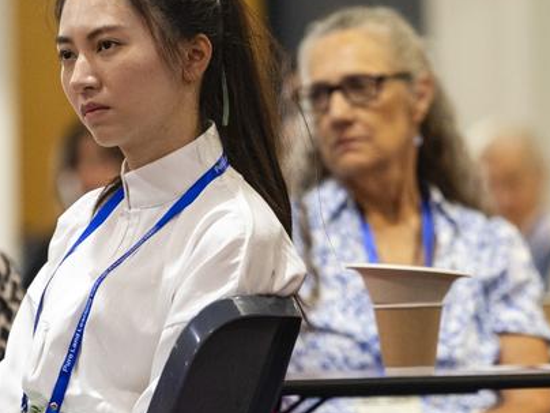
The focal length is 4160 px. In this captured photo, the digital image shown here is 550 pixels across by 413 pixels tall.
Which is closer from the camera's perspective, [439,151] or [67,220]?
[67,220]

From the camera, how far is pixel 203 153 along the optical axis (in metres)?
5.63

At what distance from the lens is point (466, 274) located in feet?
20.4

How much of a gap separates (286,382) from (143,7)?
58cm

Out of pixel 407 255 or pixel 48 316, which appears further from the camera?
pixel 407 255

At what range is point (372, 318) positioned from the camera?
7.60 metres

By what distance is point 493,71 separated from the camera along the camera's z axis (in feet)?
52.8

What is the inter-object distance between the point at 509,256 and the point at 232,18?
210 cm

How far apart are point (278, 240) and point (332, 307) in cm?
211

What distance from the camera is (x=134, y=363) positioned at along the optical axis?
533 centimetres

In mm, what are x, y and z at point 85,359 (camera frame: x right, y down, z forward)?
(-244, 196, 5369)

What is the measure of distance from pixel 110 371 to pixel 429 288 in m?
1.15

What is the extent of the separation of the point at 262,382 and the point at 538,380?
2.86 ft

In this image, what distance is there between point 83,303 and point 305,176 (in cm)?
296

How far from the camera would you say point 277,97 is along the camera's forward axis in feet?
19.5

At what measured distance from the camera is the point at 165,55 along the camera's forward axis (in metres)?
5.63

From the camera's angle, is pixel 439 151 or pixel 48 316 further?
pixel 439 151

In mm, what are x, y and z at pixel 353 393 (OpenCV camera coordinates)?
(111, 265, 5911)

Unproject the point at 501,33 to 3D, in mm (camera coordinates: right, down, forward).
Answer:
(875, -668, 16069)

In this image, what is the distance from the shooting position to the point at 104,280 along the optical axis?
538cm

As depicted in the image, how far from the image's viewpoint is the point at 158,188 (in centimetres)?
557
